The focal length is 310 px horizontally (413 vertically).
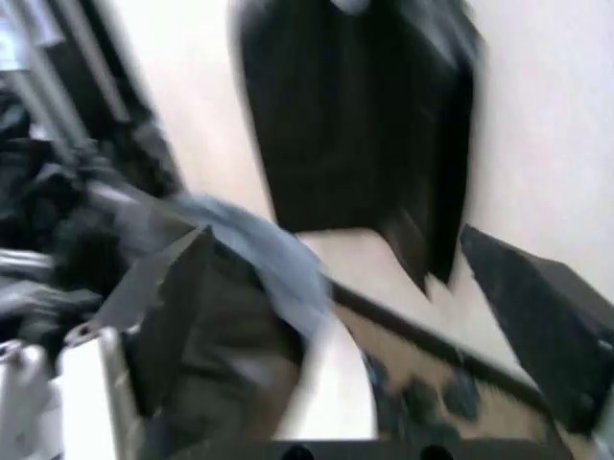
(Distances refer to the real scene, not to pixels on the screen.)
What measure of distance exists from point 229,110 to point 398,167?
0.366 m

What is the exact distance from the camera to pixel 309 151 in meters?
0.458

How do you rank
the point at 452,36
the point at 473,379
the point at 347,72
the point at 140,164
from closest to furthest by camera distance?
the point at 452,36, the point at 347,72, the point at 473,379, the point at 140,164

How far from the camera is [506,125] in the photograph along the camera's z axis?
1.128 feet

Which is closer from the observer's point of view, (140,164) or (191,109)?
(191,109)

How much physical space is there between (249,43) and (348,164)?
18.7cm

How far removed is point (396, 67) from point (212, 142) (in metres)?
0.491

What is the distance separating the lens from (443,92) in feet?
0.998

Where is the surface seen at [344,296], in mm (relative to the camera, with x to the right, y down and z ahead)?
(97, 113, 719)

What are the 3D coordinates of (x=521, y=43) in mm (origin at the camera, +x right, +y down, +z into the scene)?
(215, -138, 301)

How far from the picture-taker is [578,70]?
11.25 inches

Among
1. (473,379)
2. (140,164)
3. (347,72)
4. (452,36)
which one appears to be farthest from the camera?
(140,164)

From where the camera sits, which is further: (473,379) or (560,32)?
(473,379)

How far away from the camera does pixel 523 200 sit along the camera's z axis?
1.221 feet

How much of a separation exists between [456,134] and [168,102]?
0.663 metres

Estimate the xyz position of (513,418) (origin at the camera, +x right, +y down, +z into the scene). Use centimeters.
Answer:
(35.8, 23.9, 52.0)

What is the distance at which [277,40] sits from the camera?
1.231 feet

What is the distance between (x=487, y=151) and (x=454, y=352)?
0.335 meters

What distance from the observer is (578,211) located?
0.342 m

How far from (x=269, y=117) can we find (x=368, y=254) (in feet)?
0.935

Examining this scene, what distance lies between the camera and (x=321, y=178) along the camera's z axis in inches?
19.18

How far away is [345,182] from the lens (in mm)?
489
